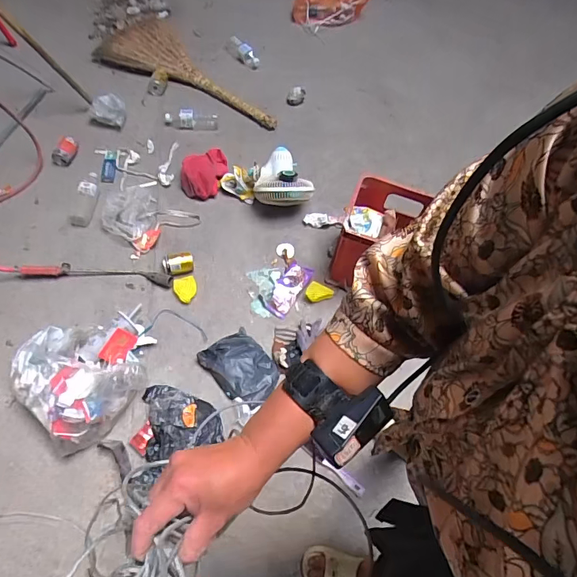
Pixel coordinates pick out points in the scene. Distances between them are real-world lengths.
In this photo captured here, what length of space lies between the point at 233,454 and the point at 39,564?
3.061 ft

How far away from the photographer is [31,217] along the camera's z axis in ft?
4.33

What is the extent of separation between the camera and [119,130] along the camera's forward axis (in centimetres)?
151.4

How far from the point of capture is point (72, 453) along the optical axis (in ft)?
3.40

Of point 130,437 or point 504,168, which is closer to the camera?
point 504,168

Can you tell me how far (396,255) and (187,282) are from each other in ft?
3.35

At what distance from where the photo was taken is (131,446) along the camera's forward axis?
106.8cm

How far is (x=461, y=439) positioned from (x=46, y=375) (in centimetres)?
99.1

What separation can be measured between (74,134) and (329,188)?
91.7 centimetres

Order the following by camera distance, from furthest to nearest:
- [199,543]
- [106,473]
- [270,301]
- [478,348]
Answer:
[270,301], [106,473], [199,543], [478,348]

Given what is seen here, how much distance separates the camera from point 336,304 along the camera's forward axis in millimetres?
1354

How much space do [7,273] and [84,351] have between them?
0.36 meters

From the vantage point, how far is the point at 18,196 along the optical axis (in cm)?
133.8

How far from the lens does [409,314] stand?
1.075 ft

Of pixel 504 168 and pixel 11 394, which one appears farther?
pixel 11 394

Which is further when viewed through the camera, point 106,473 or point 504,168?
point 106,473

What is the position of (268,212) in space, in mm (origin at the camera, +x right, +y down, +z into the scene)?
(-73, -276, 1511)

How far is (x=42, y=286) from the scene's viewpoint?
1.24 metres

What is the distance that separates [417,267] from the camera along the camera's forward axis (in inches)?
12.38

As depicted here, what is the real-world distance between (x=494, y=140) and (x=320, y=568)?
1952 millimetres

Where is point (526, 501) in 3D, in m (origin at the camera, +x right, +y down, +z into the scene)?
(0.105, 0.094, 0.183)

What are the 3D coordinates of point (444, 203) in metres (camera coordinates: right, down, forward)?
(0.119, -0.065, 0.317)

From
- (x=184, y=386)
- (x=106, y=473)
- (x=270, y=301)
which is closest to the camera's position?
(x=106, y=473)
